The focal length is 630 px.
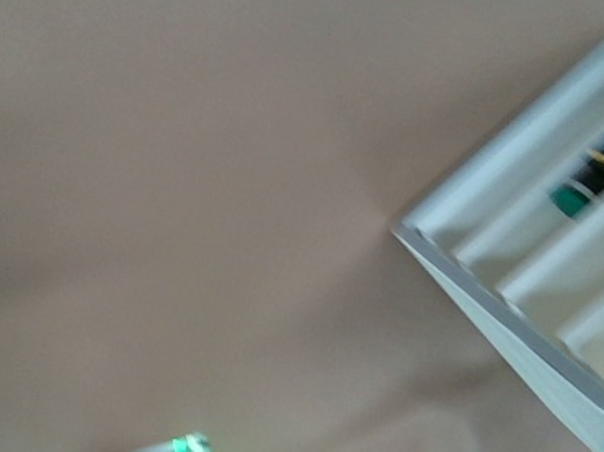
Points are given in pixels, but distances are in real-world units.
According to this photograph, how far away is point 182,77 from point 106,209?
0.126 metres

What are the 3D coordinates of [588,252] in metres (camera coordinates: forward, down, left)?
(0.478, 0.020, -0.202)

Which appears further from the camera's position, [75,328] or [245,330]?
[245,330]

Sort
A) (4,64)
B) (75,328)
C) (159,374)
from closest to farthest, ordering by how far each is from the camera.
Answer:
1. (4,64)
2. (75,328)
3. (159,374)

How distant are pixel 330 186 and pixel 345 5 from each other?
15.2 cm

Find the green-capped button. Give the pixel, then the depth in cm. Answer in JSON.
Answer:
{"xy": [580, 188], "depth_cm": 53.3}

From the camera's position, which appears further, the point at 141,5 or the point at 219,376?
the point at 219,376

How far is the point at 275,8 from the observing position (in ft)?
1.649

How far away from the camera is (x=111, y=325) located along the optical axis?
1.863ft

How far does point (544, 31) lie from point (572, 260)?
0.720 ft

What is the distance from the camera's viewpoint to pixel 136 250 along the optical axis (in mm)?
545

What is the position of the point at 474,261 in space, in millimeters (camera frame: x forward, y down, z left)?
(541, 31, -140)

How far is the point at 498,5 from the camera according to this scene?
0.561m

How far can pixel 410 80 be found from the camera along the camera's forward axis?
564mm

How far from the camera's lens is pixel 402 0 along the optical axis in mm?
533

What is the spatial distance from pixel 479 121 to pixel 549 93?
0.068 meters

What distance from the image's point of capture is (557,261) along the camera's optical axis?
0.483m

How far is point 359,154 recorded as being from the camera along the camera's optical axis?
1.895 feet
